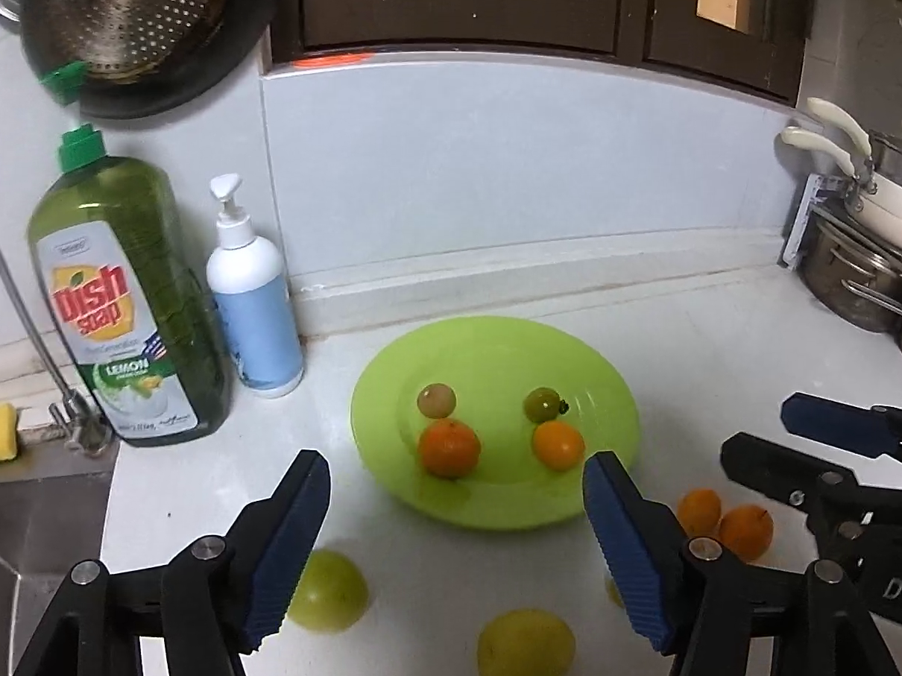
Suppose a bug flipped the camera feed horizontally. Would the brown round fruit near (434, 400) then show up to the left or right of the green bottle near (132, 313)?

left

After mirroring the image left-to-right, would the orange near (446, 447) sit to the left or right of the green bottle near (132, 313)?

left

